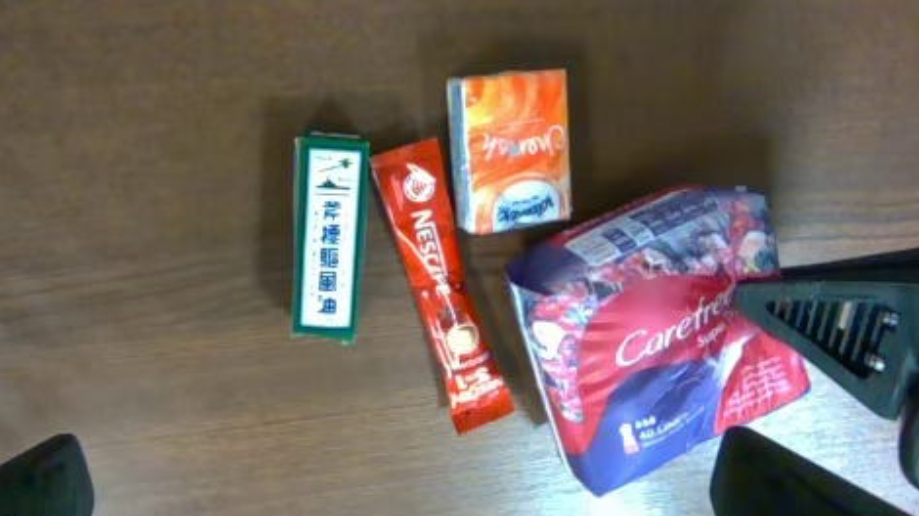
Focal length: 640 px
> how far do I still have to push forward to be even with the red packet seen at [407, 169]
22 centimeters.
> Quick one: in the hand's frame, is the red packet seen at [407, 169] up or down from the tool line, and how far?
Down: 3 centimeters.
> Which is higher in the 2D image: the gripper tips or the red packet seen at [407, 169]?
The red packet seen at [407, 169].
